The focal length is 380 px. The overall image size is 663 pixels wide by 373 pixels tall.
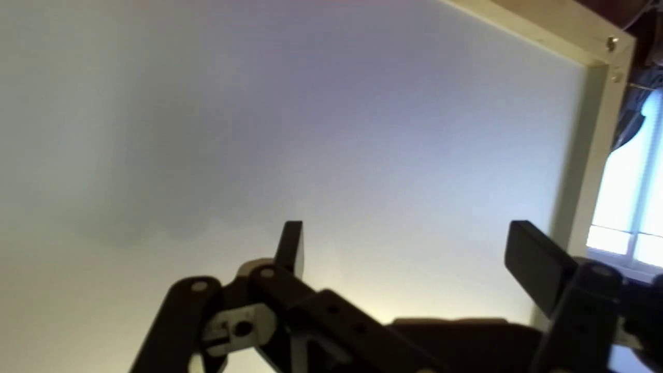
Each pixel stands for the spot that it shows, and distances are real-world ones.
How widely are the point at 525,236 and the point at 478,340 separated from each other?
7.0 centimetres

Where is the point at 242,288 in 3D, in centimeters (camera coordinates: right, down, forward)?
(-2.8, 3.0, 11.4)

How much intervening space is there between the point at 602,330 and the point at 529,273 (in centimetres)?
6.0

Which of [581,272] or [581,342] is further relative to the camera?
[581,272]

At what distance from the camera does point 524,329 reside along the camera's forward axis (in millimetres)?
91

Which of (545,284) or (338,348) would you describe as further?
(545,284)

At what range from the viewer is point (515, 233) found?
15.2cm

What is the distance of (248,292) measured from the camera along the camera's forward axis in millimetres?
113

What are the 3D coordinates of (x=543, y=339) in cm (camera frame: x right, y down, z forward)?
(4.3, 3.1, 7.8)

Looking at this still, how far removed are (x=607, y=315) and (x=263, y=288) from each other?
85 mm

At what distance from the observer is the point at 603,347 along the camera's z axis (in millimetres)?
77

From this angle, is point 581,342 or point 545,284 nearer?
point 581,342

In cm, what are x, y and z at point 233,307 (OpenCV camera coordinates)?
(-2.9, 3.5, 11.1)

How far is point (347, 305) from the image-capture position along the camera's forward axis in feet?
0.304

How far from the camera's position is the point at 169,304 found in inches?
3.89

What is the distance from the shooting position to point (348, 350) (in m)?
0.078

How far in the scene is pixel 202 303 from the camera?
0.099 metres

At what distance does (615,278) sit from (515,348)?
0.160 ft

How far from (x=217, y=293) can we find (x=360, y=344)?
0.153 feet

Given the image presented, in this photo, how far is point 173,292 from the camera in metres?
0.104

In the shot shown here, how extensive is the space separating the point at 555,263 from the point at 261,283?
3.76 inches
